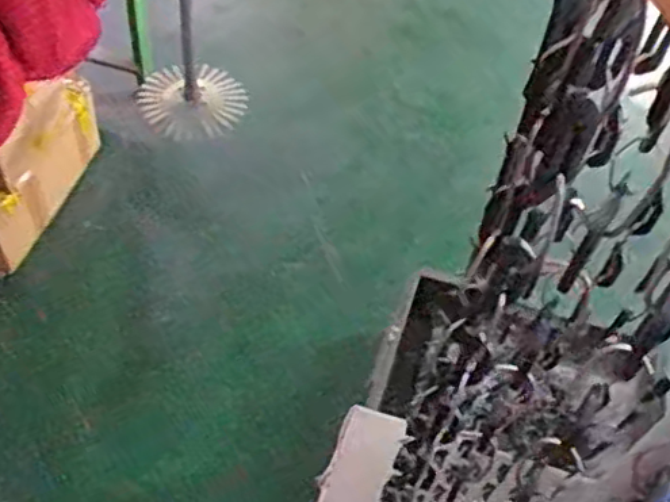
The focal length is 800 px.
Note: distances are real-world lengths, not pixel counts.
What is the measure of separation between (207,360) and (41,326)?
0.374 metres

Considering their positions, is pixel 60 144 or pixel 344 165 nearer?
pixel 60 144

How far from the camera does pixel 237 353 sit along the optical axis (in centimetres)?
183.3

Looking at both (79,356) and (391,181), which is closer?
(79,356)

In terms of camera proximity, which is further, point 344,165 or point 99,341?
point 344,165

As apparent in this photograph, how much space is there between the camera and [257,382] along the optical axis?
1.841m

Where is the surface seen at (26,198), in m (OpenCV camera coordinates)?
(-0.666, -0.114, 1.696)

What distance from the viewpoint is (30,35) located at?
226mm

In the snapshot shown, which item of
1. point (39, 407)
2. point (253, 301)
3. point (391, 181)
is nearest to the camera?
point (39, 407)

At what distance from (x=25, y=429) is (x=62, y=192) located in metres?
0.547

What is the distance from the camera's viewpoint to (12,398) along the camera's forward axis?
1650 millimetres

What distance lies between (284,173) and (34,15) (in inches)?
78.05

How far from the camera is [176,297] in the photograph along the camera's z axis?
1.793 metres

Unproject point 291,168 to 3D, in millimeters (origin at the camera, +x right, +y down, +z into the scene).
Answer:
(-120, -228, 2193)

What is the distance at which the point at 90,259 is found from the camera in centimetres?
179.1

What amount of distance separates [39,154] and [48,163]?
3.1 centimetres

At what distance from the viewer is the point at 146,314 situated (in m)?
1.766

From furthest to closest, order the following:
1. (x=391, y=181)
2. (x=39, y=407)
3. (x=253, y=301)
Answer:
(x=391, y=181), (x=253, y=301), (x=39, y=407)

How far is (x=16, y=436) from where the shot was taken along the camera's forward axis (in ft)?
5.361

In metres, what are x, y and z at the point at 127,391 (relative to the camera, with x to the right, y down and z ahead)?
(-0.453, 0.308, 1.727)

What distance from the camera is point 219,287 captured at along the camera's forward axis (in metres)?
1.839

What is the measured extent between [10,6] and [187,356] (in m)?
1.621

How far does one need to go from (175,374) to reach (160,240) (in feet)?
1.012
